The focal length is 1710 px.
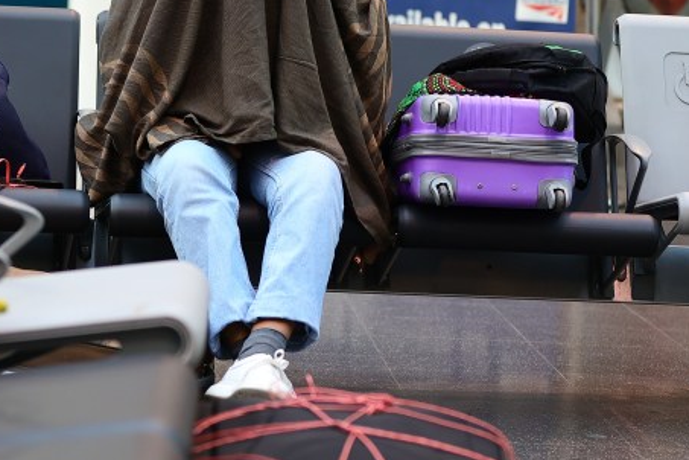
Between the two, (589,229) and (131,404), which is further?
(589,229)

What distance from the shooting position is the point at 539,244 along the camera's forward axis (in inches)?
160

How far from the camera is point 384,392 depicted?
14.3 ft

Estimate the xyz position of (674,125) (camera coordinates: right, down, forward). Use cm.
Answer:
(88, -28, 465)

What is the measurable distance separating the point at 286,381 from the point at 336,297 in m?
3.05

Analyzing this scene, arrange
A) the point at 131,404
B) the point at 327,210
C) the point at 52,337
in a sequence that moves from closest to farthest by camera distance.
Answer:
the point at 131,404 < the point at 52,337 < the point at 327,210

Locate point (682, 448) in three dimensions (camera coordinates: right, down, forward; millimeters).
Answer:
(769, 499, 3964)

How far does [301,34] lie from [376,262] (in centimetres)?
61

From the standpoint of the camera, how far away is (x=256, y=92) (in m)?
3.79

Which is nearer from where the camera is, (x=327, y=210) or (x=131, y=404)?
(x=131, y=404)

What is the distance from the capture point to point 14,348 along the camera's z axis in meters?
2.51

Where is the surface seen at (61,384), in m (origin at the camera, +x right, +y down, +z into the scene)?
(-0.37, 0.20, 2.21)

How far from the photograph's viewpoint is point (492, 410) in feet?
13.9

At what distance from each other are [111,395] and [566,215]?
2.17 meters

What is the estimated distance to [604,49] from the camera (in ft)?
29.4

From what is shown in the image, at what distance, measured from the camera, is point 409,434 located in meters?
2.41

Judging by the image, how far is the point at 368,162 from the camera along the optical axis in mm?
3943

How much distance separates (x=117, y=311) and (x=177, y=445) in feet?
2.00

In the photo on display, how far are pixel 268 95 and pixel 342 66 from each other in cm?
22

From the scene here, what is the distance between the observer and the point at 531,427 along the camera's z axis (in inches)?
161

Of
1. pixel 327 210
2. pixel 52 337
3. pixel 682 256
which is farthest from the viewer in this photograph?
pixel 682 256

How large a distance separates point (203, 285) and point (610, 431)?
1.56 m

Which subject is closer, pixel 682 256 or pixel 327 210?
pixel 327 210
